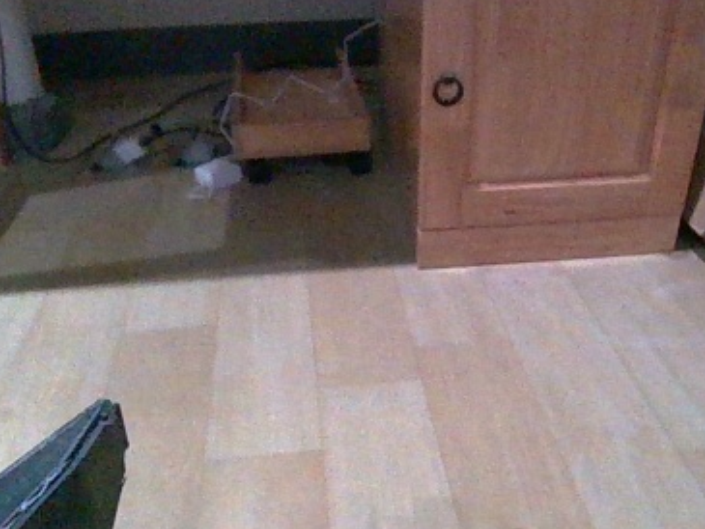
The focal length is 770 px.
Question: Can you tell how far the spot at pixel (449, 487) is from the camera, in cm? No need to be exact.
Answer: 80 cm

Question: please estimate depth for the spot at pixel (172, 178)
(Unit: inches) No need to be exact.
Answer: 58 in

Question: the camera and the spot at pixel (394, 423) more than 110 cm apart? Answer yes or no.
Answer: no

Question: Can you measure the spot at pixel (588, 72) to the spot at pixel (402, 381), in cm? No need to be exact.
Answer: 50 cm

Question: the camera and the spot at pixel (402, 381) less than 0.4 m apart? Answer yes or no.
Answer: no

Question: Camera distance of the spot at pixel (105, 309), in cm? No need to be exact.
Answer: 110 cm

